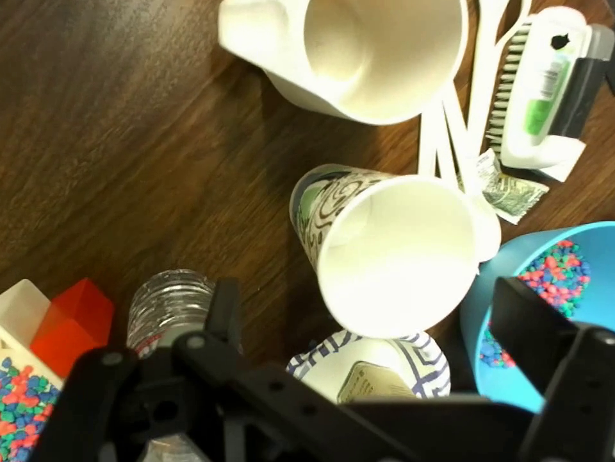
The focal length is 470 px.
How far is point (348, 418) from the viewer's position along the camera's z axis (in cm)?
8.1

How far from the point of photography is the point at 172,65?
285mm

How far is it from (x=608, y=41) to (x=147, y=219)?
0.308m

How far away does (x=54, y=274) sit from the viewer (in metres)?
0.303

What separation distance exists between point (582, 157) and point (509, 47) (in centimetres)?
12.2

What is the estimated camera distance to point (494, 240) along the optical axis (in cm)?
38.3

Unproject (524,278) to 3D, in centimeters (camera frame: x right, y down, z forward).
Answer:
(17.9, 3.9, 39.9)

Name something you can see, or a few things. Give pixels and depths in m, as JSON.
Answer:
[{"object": "mug", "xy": [380, 58], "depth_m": 0.301}, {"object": "bottle", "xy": [172, 301], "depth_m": 0.272}]

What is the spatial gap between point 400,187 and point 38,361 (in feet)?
0.717

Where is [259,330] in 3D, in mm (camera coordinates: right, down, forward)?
(-37, 77, 361)

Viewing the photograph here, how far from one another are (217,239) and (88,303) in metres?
0.093

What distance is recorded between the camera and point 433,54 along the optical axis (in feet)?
0.807

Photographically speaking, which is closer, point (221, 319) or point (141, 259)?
point (221, 319)

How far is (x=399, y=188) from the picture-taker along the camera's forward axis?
0.779ft

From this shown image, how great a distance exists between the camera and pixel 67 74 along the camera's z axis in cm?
27.0

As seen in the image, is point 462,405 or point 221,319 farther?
point 221,319

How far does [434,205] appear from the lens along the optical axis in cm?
23.9

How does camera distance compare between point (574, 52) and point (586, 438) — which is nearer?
point (586, 438)
